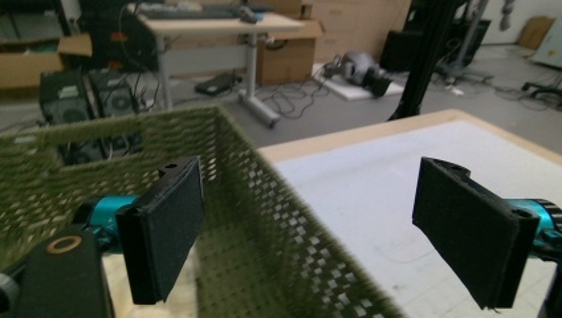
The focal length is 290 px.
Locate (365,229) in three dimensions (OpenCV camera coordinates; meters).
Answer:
(0.107, 0.090, 0.361)

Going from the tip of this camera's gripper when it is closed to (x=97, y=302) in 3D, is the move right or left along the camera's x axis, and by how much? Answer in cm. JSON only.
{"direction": "left", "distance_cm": 4.0}

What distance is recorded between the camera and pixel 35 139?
0.265 meters

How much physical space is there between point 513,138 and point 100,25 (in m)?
2.594

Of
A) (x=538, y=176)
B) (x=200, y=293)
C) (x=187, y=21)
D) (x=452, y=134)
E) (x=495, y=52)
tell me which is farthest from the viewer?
(x=495, y=52)

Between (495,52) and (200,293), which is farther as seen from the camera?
(495,52)

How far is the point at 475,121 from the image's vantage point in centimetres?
71.8

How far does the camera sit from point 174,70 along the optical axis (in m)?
1.772

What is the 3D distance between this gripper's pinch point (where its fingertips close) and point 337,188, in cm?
32.3

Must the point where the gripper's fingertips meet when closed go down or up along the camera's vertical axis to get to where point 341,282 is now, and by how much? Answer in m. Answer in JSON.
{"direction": "down", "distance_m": 0.077}

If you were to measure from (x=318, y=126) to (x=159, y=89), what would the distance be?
1.204 meters

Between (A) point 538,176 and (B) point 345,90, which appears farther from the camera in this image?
(B) point 345,90

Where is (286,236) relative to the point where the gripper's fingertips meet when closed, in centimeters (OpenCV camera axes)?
(-0.5, 6.1, 13.4)

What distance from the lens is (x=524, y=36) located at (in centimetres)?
456.8

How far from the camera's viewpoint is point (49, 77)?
1377mm

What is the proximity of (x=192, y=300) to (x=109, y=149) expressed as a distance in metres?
1.449

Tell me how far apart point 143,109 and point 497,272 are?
209.0cm

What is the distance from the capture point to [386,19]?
3.072m

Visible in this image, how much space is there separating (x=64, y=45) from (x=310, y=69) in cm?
189.7

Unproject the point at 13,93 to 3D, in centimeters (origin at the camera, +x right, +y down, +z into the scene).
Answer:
(-174.3, -42.4, 186.7)

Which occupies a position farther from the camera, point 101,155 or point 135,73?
point 135,73

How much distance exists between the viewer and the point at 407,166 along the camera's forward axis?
0.497 meters

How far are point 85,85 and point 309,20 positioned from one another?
1.796 metres

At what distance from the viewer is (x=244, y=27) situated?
139.4cm

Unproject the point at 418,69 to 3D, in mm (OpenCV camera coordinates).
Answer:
(677, -434, 1398)

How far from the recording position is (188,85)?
7.724 ft

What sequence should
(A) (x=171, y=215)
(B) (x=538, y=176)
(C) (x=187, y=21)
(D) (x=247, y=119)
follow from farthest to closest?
(D) (x=247, y=119) > (C) (x=187, y=21) > (B) (x=538, y=176) > (A) (x=171, y=215)
